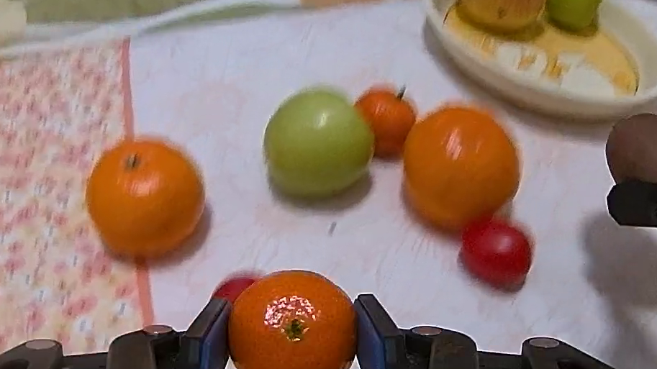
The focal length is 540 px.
Operator: In a depth map where nearer surfaces are rendered brighter, which of the small orange at pixel (293, 324) or the green apple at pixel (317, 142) would appear darker?
Robot: the green apple
Operator: When painting this scene from back to front, would the green apple be painted after the small orange at pixel (293, 324)?
Robot: no
